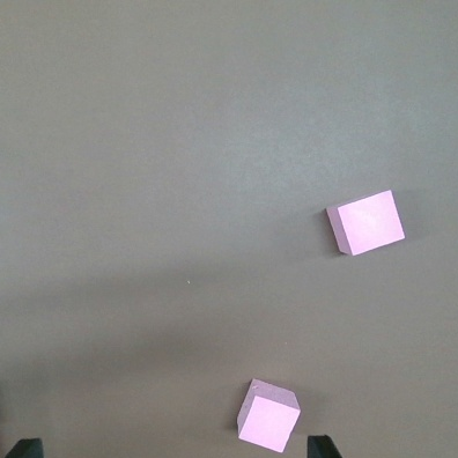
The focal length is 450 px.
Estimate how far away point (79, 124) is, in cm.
56.7
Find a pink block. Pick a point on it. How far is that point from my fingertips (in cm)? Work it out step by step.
Where the fingertips would meet: at (176, 442), depth ≈ 16.4 cm
Pink block: at (268, 413), depth ≈ 55.0 cm
Ahead = object depth - fingertip depth = 55.0 - 16.4 = 38.6 cm
Right of the fingertips ≈ 8.8 cm
Down from the fingertips ≈ 10.5 cm
Total distance = sqrt(ahead^2 + right^2 + down^2) = sqrt(38.6^2 + 8.8^2 + 10.5^2) = 41.0 cm
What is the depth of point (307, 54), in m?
0.541
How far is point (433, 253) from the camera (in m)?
0.569
